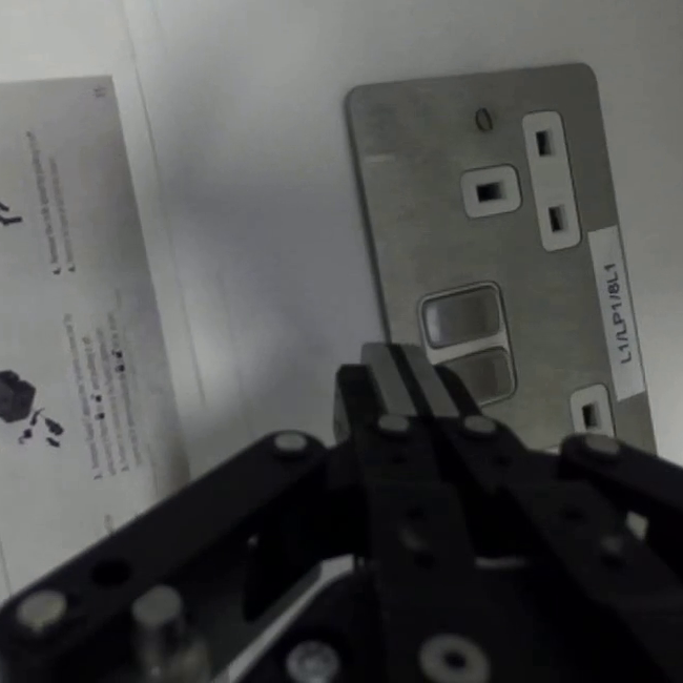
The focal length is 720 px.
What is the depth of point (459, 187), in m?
0.20
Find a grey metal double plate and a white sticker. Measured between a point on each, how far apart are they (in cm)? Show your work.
Grey metal double plate: pixel (480, 156), depth ≈ 20.0 cm
White sticker: pixel (606, 248), depth ≈ 21.6 cm
Gap across the image ≈ 4.9 cm
Depth gap = 21.6 − 20.0 = 1.6 cm
Total distance = √(gap across the image² + depth gap²) = √(4.9² + 1.6²) = 5.2 cm
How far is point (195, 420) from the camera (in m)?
0.17
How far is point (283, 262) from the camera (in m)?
0.18
